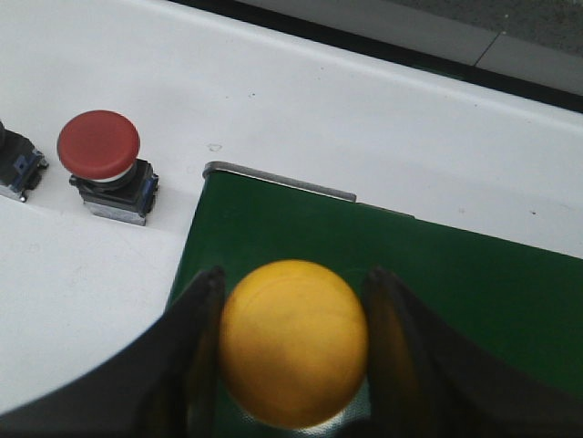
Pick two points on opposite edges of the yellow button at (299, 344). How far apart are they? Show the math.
True size ≈ 3.6 cm
Edge pixels: (219, 344), (367, 344)
Size in the image = 367 - 219 = 148 px
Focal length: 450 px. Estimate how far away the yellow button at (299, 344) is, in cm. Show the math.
Distance from the camera = focal length * true size / size in the image = 450 * 3.6 / 148 = 10.9 cm
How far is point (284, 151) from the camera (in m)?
0.32
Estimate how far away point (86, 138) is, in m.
0.22
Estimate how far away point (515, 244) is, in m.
0.24
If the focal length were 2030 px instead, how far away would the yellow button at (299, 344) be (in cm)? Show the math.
Distance from the camera = focal length * true size / size in the image = 2030 * 3.6 / 148 = 49.4 cm
